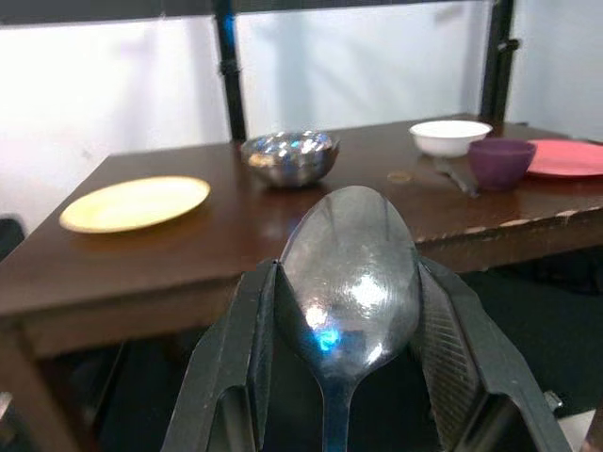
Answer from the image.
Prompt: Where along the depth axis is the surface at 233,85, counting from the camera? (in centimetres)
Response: 103.6 centimetres

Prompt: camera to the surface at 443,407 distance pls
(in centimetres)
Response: 8.0 centimetres

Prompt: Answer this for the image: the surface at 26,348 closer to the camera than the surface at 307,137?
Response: Yep

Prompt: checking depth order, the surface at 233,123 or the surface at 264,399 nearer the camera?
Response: The surface at 264,399

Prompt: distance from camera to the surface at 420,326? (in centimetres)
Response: 9.5 centimetres

